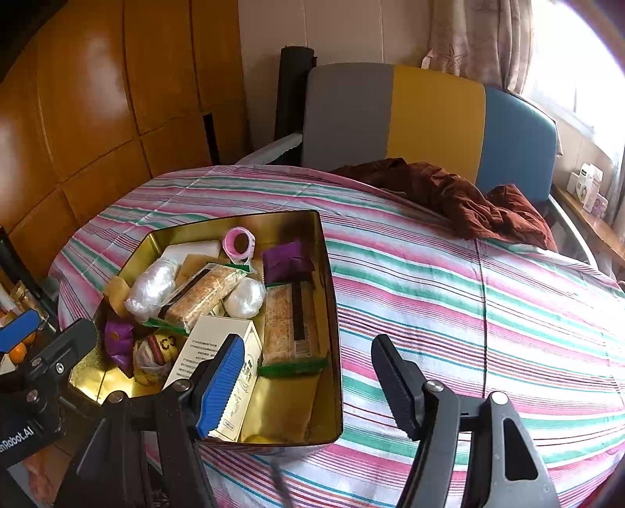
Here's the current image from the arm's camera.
Next, the distance between the spot at x=182, y=219 and the spot at x=307, y=162.
a) 153.6 centimeters
b) 74.0 centimeters
b

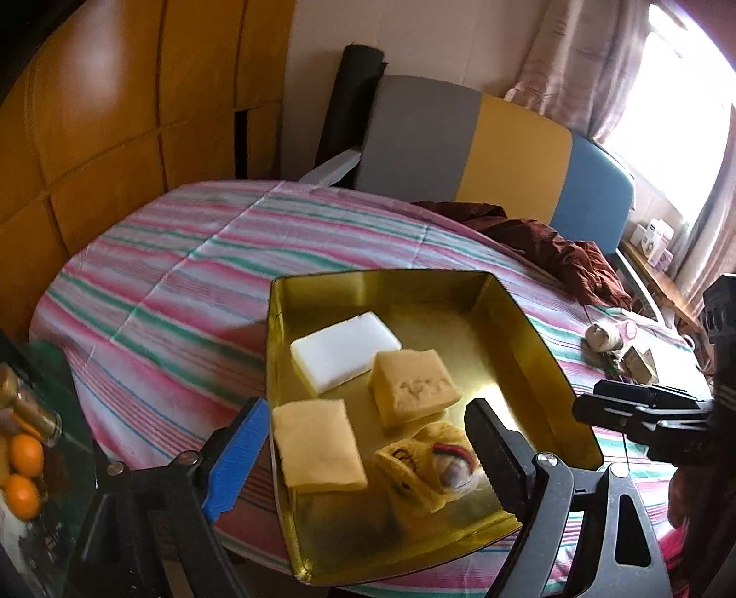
Next, the distance between the spot at x=334, y=463 and the spot at x=415, y=158.
a) 49.2 centimeters
b) 202.5 centimeters
c) 99.9 centimeters
d) 24.3 centimeters
c

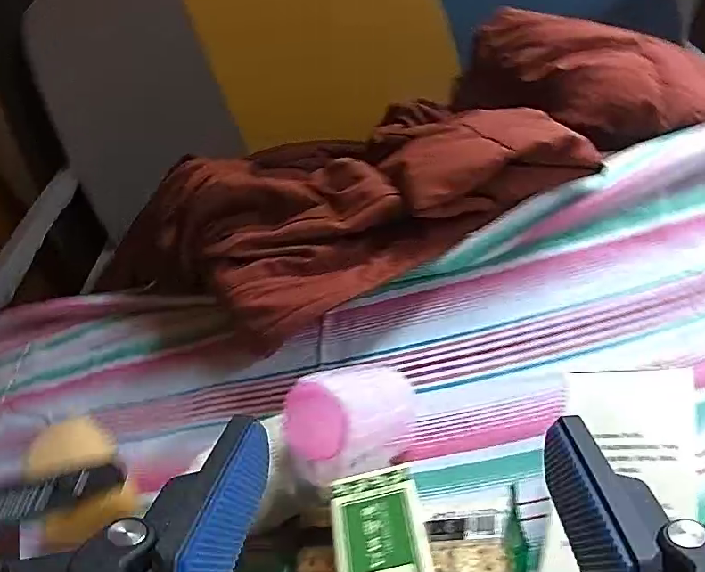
Next, the distance between the spot at x=324, y=88 and the spot at x=602, y=96.
a) 30.5 centimeters
b) 49.7 centimeters
c) 81.1 centimeters
d) 18.7 centimeters
b

